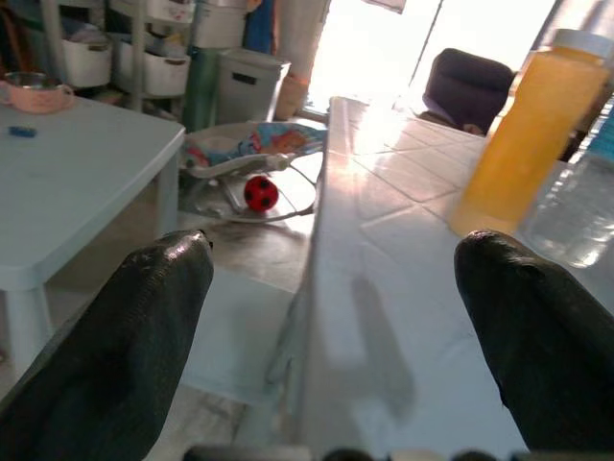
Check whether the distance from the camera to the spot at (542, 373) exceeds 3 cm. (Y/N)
Y

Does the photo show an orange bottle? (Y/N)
Y

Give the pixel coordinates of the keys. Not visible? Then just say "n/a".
n/a

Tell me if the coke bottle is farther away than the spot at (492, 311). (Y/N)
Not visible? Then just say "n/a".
n/a

